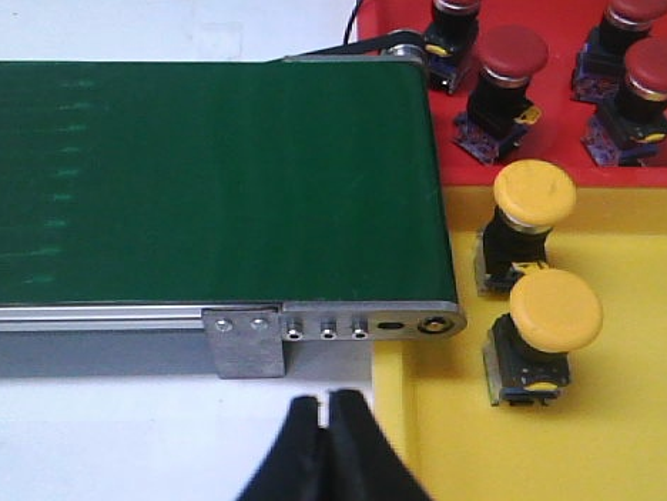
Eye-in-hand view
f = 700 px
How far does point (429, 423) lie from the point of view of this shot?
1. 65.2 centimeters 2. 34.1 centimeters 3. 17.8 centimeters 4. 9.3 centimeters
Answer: 2
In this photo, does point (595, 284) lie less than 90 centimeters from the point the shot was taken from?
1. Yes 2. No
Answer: 1
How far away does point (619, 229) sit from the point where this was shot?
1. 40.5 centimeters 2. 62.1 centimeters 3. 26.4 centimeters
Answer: 1
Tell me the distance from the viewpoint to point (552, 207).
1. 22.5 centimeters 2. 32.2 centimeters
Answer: 2
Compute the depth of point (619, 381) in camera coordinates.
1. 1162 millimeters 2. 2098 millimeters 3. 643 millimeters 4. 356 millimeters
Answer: 4
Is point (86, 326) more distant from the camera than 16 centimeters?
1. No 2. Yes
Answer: 2
